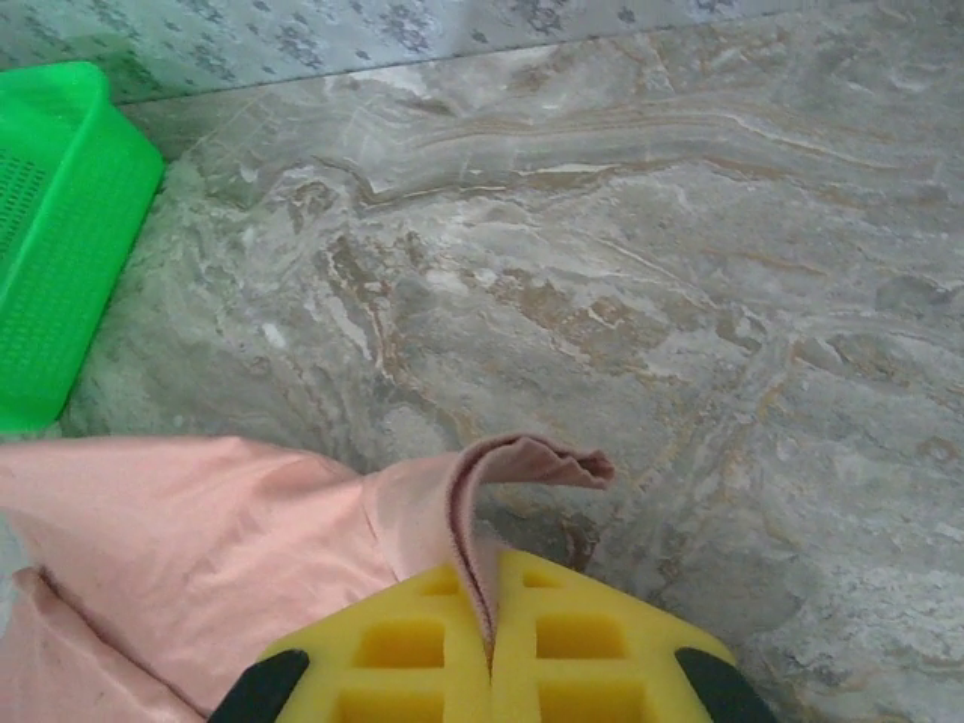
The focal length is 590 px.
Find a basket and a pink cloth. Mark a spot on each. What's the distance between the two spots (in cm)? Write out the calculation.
Basket: pixel (79, 169), depth ~ 50.7 cm
Pink cloth: pixel (186, 550), depth ~ 40.9 cm
Gap across the image ~ 33.3 cm
Depth gap = 50.7 - 40.9 = 9.8 cm
Distance = sqrt(gap across the image**2 + depth gap**2) = sqrt(33.3**2 + 9.8**2) = 34.7 cm
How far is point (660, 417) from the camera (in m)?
0.327
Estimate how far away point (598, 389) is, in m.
0.346
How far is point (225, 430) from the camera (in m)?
0.463
